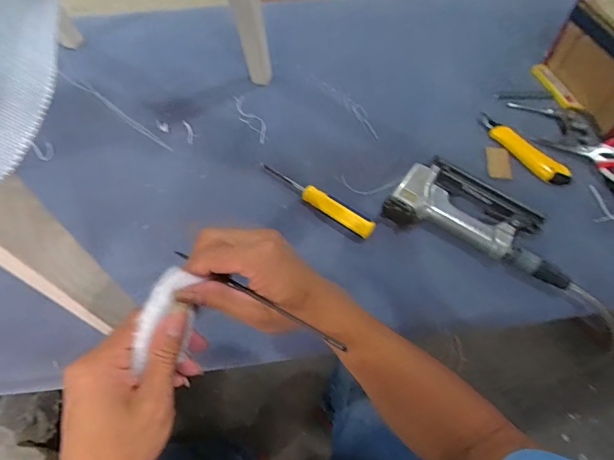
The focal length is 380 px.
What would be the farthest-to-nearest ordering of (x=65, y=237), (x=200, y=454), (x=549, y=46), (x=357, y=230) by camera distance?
(x=200, y=454)
(x=549, y=46)
(x=357, y=230)
(x=65, y=237)

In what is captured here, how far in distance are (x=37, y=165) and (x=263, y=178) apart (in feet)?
1.200

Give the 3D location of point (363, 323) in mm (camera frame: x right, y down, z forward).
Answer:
(49, 82, 335)

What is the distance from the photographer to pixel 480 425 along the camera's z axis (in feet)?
1.086

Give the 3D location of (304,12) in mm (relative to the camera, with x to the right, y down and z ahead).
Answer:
(-7, -642, 1129)

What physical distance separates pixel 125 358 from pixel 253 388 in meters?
0.940

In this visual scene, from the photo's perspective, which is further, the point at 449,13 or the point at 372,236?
the point at 449,13

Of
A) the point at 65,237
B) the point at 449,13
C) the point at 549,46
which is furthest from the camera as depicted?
the point at 449,13

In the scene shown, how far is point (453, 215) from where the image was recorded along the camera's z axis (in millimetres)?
537

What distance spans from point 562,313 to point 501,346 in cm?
79.8

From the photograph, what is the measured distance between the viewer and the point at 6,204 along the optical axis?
230mm

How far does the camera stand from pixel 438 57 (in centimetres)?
79.3

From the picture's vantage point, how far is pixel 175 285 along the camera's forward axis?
27.0 centimetres

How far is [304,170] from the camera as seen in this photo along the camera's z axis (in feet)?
1.955

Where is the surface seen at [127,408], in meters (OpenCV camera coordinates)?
(-0.111, 0.111, 0.237)

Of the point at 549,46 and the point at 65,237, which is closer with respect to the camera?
the point at 65,237

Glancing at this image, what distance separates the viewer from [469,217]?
53.5 centimetres

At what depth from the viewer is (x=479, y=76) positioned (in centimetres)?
73.9

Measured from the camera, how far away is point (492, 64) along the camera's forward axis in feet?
2.349

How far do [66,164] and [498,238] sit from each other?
0.673 m

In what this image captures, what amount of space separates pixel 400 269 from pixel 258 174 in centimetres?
25.9

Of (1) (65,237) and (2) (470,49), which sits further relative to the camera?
(2) (470,49)

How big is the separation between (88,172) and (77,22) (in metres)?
0.384
